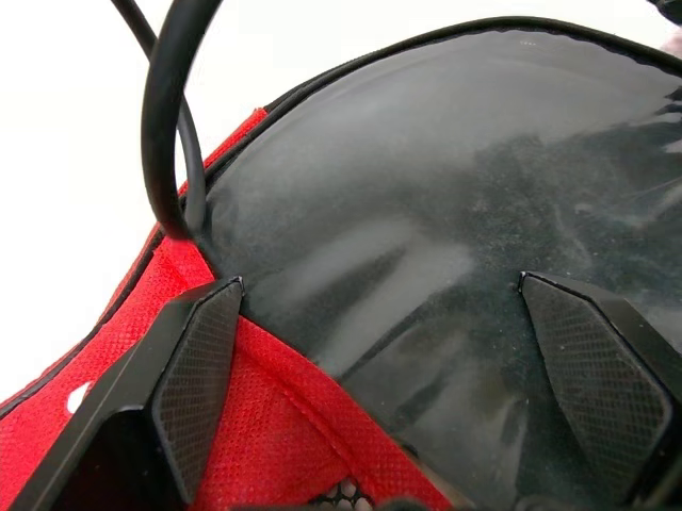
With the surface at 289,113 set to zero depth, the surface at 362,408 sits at -3.6 cm.
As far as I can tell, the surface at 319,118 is 12.5 cm from the camera.
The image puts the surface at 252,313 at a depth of 10.2 cm.
